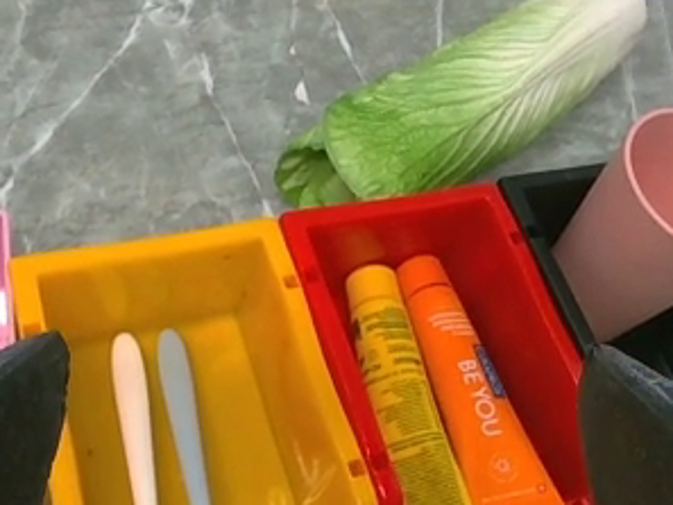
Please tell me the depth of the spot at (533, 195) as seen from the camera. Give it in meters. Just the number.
0.465
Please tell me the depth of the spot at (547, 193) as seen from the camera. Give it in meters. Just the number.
0.467
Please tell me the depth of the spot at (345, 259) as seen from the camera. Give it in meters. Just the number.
0.455
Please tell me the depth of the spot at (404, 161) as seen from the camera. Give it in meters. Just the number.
0.457
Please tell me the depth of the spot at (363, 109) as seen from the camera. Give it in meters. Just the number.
0.465
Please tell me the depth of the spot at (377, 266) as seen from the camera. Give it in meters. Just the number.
0.474
